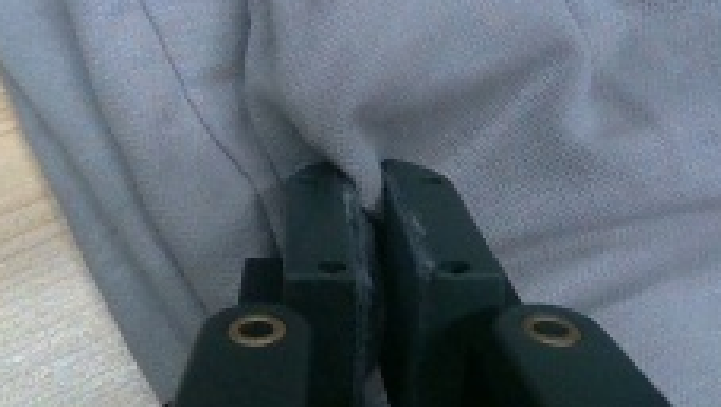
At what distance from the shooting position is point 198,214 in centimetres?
9.9

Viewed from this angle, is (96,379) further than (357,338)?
Yes

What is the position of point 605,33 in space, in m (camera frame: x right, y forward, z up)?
(0.045, 0.132, 0.032)

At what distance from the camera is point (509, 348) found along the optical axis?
7.0 centimetres

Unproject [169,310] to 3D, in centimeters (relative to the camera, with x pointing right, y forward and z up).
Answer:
(-2.7, 9.5, -1.5)

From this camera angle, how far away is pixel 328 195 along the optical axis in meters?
0.10

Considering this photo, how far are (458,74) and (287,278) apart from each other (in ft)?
0.18

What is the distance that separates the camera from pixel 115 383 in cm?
10.3

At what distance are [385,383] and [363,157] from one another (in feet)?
0.11

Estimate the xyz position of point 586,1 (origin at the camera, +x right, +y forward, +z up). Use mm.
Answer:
(43, 137, 39)

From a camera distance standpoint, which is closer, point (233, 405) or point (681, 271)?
point (233, 405)

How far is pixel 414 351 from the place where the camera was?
0.08m

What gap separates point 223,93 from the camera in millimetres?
112

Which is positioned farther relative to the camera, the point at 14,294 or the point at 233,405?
the point at 14,294

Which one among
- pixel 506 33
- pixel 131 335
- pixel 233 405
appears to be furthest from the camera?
pixel 506 33

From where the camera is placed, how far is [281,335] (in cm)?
7.1

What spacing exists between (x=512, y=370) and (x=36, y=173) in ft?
0.29

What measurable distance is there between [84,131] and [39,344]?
0.116 feet

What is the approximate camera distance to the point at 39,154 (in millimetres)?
112

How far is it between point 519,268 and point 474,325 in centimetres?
2.9

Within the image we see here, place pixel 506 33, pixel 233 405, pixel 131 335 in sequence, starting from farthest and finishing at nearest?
pixel 506 33 > pixel 131 335 > pixel 233 405

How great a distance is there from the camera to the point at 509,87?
12.0 cm
